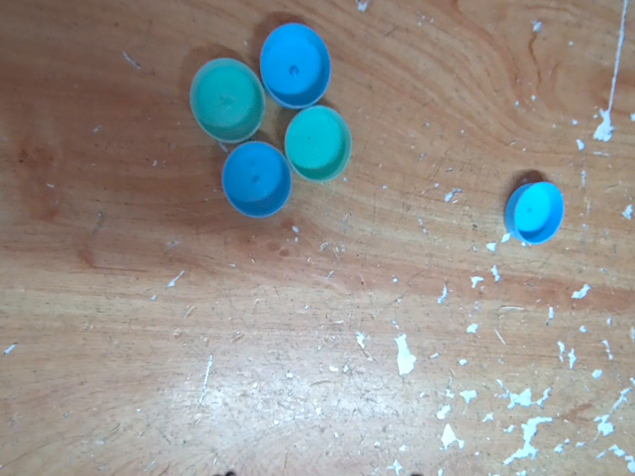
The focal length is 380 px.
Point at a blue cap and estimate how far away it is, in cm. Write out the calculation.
Pixel: (294, 58)
Edges: (260, 66), (331, 66)
Size in the image = 331 − 260 = 71 px
Actual size ≈ 2.7 cm
Depth = focal length × actual size / size in the image = 380 × 2.7 / 71 = 14.5 cm
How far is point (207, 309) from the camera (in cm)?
15.8
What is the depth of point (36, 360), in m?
0.148
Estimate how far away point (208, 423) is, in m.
0.169
